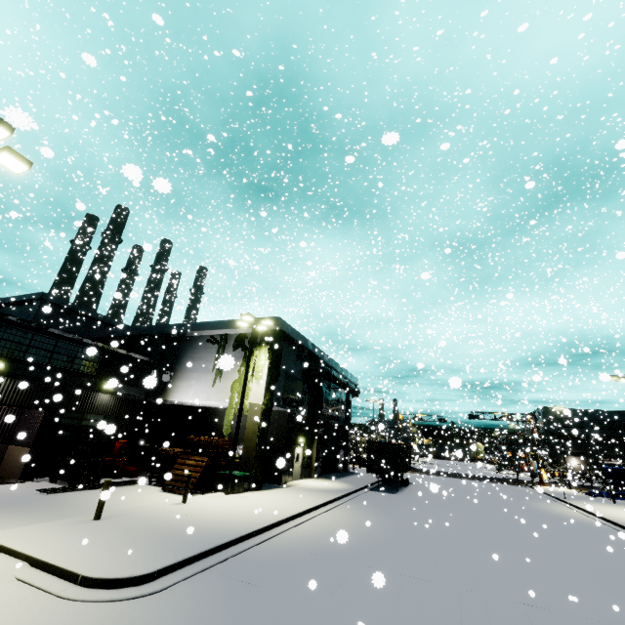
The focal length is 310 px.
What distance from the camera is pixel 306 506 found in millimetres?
15320

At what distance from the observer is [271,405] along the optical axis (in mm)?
20719

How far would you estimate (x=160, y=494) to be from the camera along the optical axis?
1588cm

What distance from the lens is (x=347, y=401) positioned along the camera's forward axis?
37.9 m

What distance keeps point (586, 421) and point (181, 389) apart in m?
89.9

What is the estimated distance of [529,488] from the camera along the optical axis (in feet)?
123

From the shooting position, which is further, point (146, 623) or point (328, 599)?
point (328, 599)

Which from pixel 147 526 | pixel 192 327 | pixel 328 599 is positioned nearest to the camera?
pixel 328 599

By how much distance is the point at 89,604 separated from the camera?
240 inches

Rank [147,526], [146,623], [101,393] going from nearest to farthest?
1. [146,623]
2. [147,526]
3. [101,393]

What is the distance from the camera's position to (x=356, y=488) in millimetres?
22812

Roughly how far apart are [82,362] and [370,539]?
737 inches

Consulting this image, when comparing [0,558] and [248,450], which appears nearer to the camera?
[0,558]

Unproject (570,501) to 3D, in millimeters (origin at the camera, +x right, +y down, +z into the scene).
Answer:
(22291, 16308, 26969)

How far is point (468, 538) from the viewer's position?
13320 mm

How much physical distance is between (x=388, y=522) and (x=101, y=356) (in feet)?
63.6

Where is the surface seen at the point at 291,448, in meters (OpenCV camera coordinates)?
(-1.62, 10.52, 24.12)

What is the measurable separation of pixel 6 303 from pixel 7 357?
29758 mm

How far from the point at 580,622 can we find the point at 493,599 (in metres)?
1.72

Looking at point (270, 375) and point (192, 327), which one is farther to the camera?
point (192, 327)

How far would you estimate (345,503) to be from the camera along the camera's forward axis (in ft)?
60.9

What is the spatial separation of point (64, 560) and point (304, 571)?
5.78m

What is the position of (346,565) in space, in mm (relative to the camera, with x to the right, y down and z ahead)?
(988, 7431, 9164)
